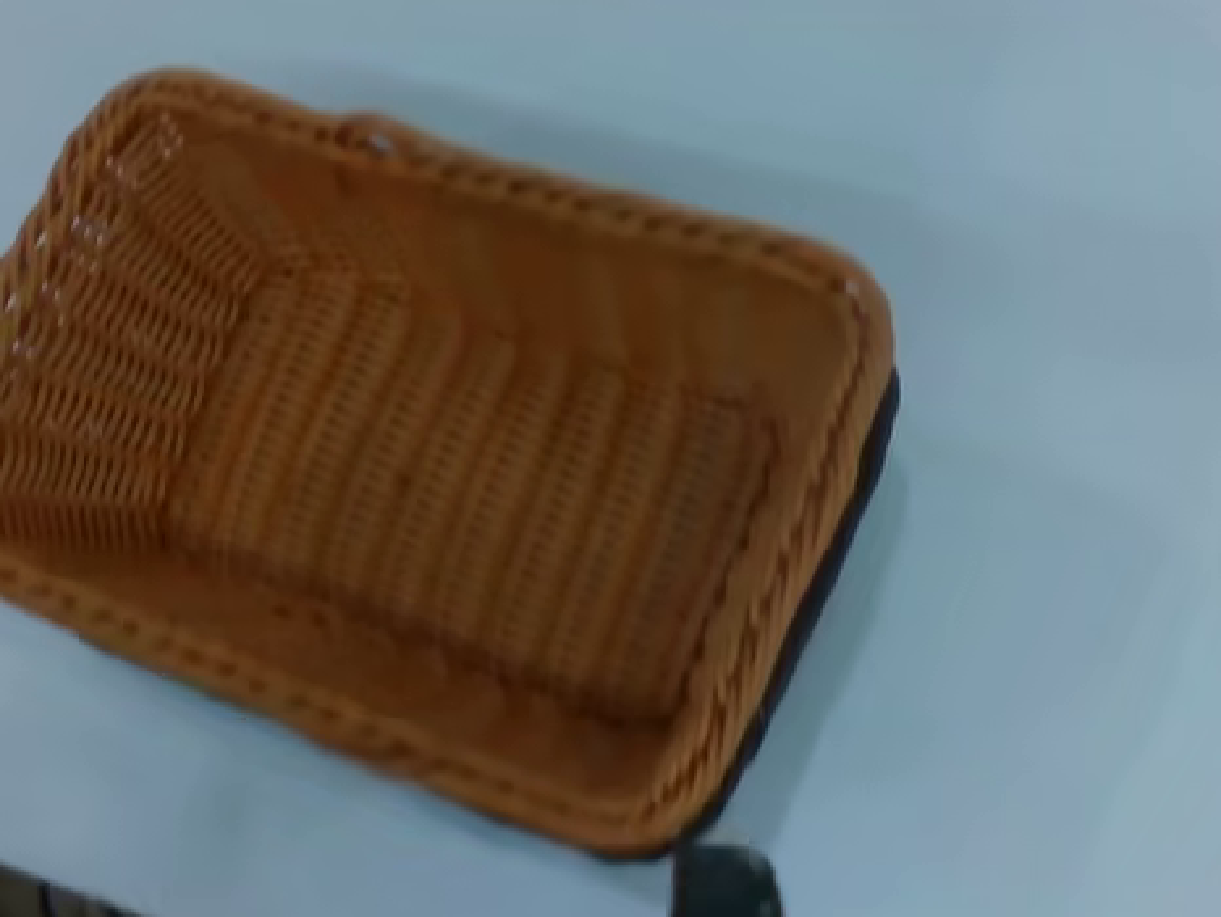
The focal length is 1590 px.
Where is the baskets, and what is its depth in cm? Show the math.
Location: (425, 459)
Edge pixels: (4, 255), (822, 600)
Span in the image = √((822 - 4)² + (600 - 255)²) = 888 px
True span ≈ 31.1 cm
Depth = focal length × true span / span in the image = 1590 × 31.1 / 888 = 55.7 cm
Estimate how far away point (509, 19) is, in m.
0.717
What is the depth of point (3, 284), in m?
0.566
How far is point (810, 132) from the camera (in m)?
0.672
